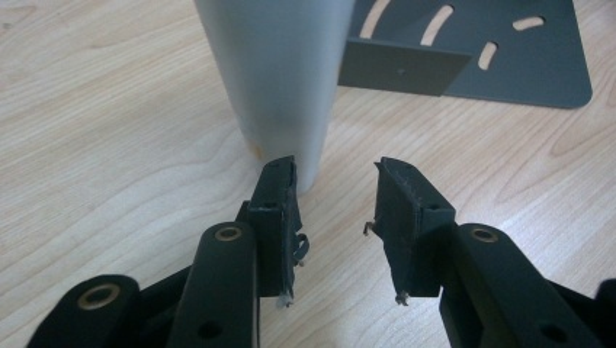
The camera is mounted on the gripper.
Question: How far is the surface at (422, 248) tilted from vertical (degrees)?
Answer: 54°

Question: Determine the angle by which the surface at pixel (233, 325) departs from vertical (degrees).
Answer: 40°

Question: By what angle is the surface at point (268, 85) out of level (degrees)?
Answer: 89°

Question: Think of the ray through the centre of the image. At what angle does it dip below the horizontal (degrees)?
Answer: 72°

